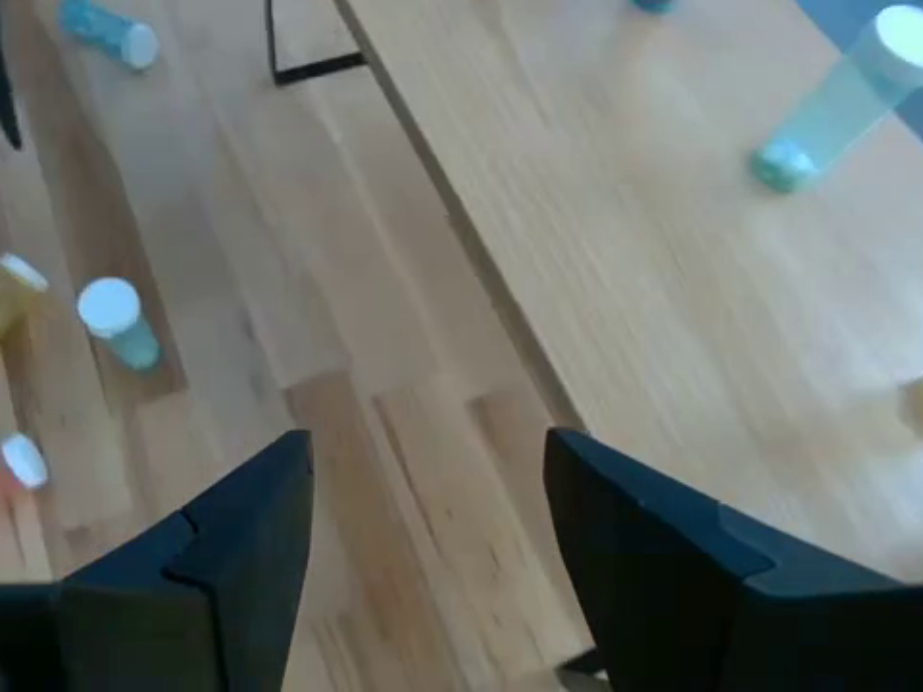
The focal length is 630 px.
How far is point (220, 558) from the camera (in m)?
0.063
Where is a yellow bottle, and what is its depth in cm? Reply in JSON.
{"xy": [14, 281], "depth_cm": 32.7}
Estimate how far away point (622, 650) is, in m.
0.080
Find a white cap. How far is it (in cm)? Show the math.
Location: (108, 300)
Edges: (92, 281), (124, 329)
Size in the image = √((124 − 92)² + (329 − 281)²) = 58 px
True size ≈ 2.8 cm
Distance = focal length × true size ÷ size in the image = 630 × 2.8 ÷ 58 = 30.4 cm
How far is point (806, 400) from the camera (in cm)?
20.3
